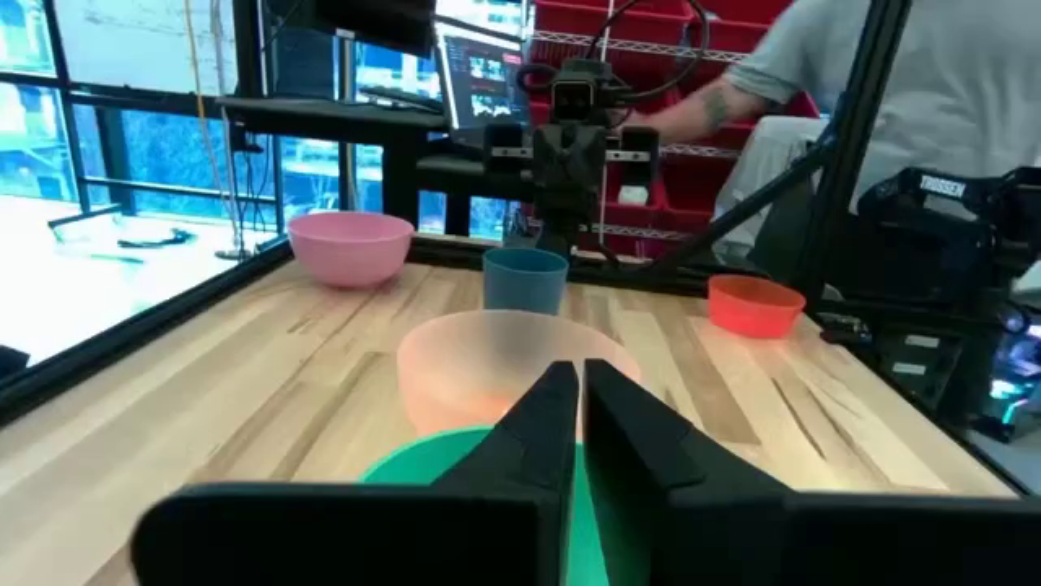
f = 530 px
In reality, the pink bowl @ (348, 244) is 12.9 cm wide.
